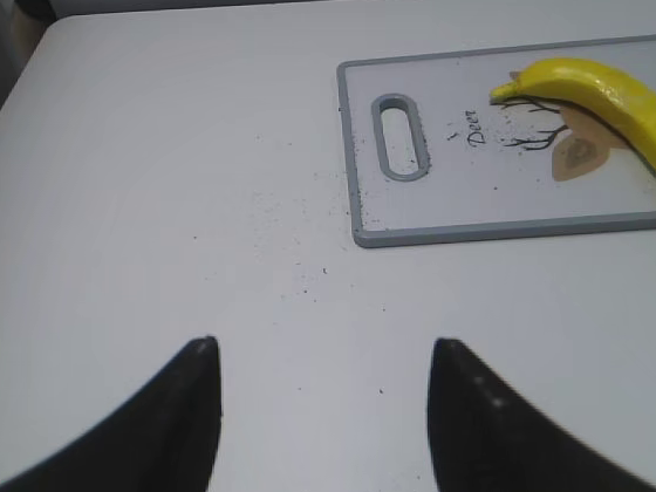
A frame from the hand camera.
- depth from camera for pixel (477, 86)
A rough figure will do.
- About 52 cm.
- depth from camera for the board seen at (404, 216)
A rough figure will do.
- About 43 cm.
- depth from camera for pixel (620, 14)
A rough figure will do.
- About 59 cm.
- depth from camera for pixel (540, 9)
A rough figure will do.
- About 60 cm.
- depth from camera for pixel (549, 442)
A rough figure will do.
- About 8 cm.
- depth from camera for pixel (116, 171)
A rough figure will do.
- About 48 cm.
